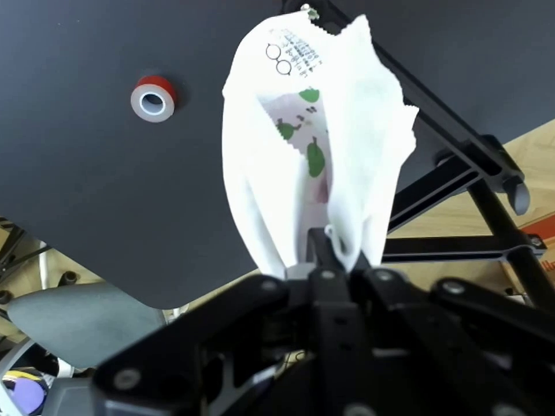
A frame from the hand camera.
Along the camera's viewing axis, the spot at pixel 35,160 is 0.59 m out.
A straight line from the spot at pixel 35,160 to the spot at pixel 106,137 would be 0.11 m long.
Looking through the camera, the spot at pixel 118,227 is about 0.69 m away.
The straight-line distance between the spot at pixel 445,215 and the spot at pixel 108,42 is 1.55 m.
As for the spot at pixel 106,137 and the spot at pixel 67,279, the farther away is the spot at pixel 67,279.
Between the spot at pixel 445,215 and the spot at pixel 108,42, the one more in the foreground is the spot at pixel 108,42.
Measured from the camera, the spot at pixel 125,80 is 0.52 m away.
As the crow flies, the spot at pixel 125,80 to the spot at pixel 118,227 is 0.27 m.
